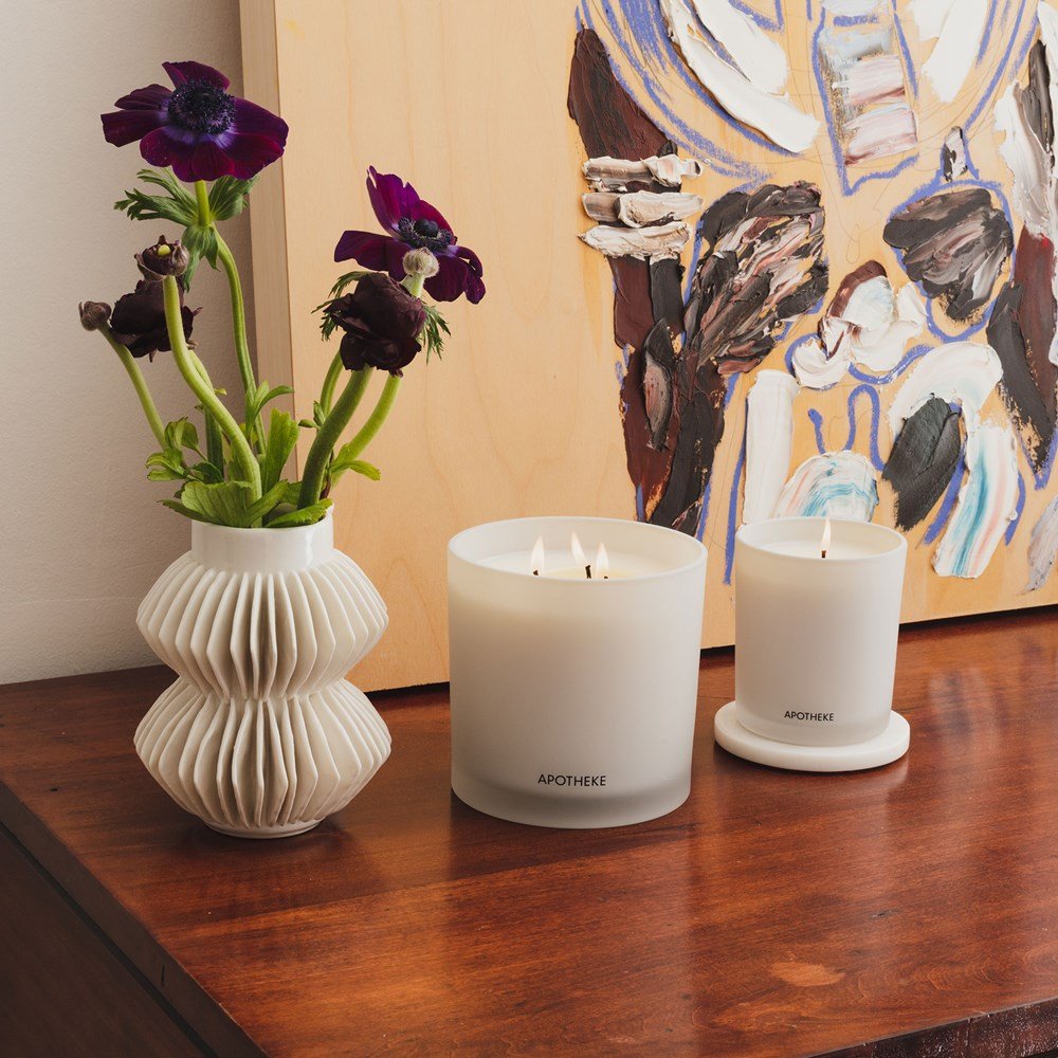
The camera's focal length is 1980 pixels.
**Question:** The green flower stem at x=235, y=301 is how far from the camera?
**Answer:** The green flower stem at x=235, y=301 is at a depth of 87.7 cm.

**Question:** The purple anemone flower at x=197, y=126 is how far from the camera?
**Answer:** The purple anemone flower at x=197, y=126 is at a depth of 80.1 cm.

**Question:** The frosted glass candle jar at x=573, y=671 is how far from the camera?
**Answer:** The frosted glass candle jar at x=573, y=671 is at a depth of 87.0 cm.

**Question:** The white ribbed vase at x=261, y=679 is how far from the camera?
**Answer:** The white ribbed vase at x=261, y=679 is at a depth of 84.8 cm.

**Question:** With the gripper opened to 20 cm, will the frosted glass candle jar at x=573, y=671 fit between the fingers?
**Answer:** yes

